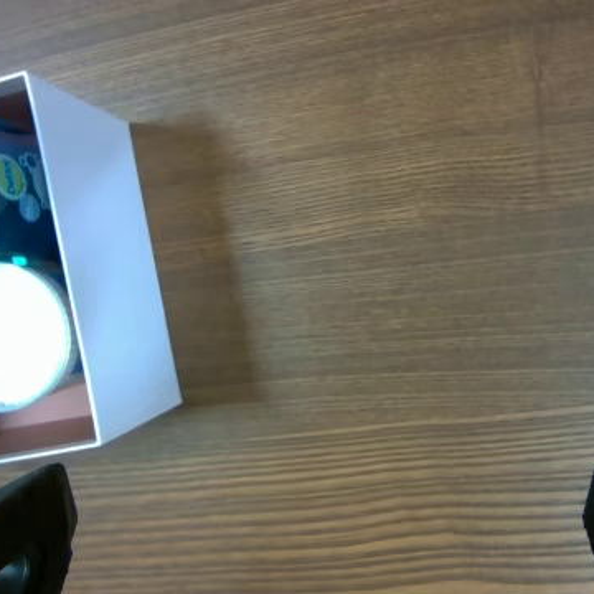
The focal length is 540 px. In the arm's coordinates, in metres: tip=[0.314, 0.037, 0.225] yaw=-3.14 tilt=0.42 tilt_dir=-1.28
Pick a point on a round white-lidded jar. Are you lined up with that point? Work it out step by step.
Round white-lidded jar: pixel (2, 320)
Spot straight below the gripper: (393, 340)
Error right in the picture ≈ -0.205 m
Error up in the picture ≈ 0.014 m
Picture right, in the arm's axes = (cos(yaw), sin(yaw)) = (cos(-3.14), sin(-3.14)) = (-1.000, -0.002)
Picture up, in the arm's axes = (-sin(yaw), cos(yaw)) = (0.002, -1.000)
Move = error right · picture right + error up · picture up = -0.205 · (-1.000, -0.002) + 0.014 · (0.002, -1.000) = (0.205, -0.014) m
Goal = tip + move = (0.314, 0.037) + (0.205, -0.014) = (0.519, 0.023) m
Distance to move = √(0.205² + (-0.014)²) = 0.205 m
Lined up (within 0.02 m)? 0.205 ≥ 0.02, so no
